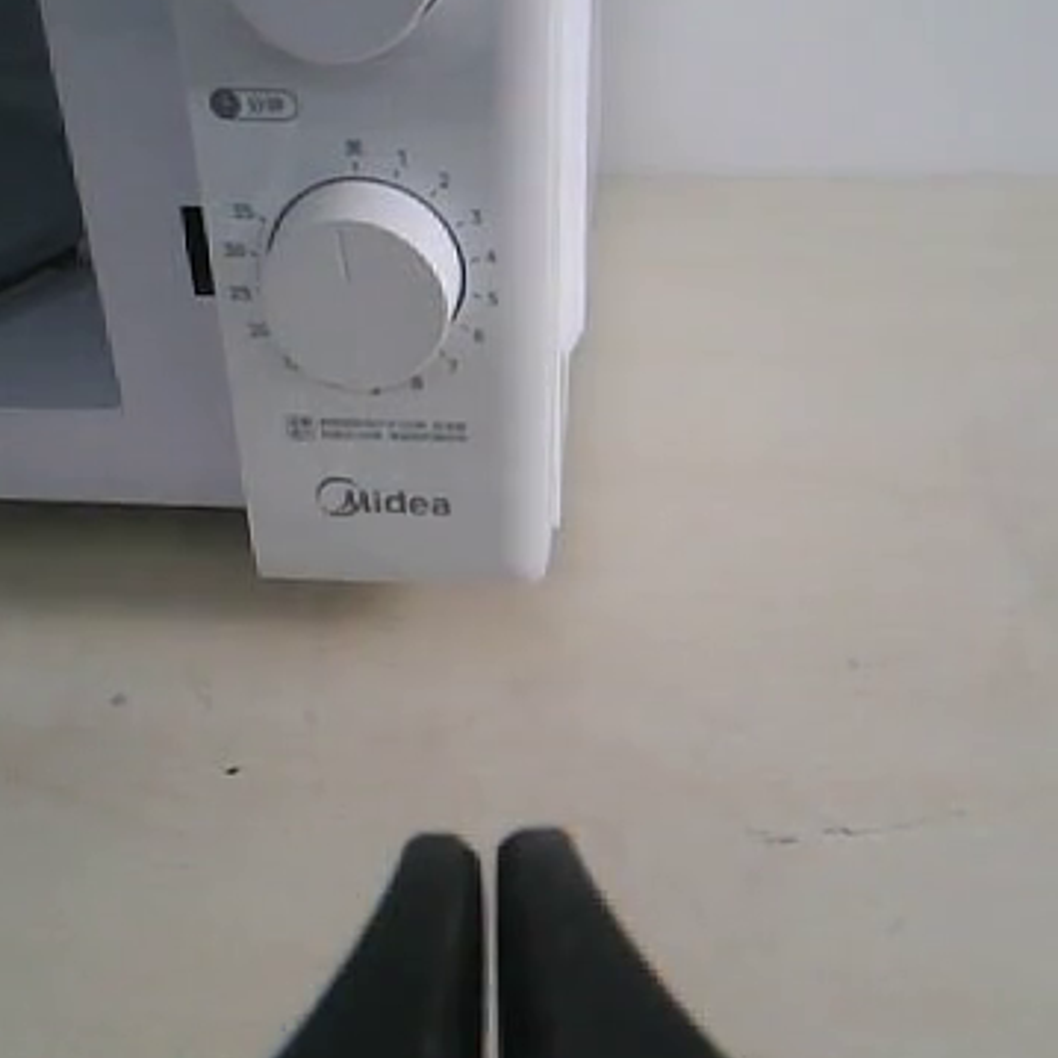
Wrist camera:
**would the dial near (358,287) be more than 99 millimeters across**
Nope

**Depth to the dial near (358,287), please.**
That's 0.318 meters.

